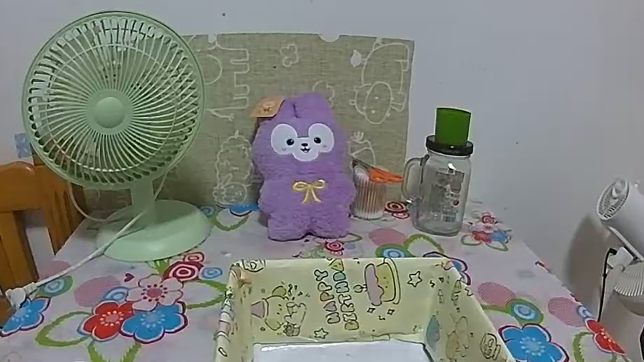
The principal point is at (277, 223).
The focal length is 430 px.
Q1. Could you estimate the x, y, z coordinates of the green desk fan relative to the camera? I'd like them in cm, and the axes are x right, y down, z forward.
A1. (-18.4, -16.8, 41.7)

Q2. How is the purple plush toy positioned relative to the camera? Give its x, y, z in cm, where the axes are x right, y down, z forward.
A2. (2.2, -11.5, 58.9)

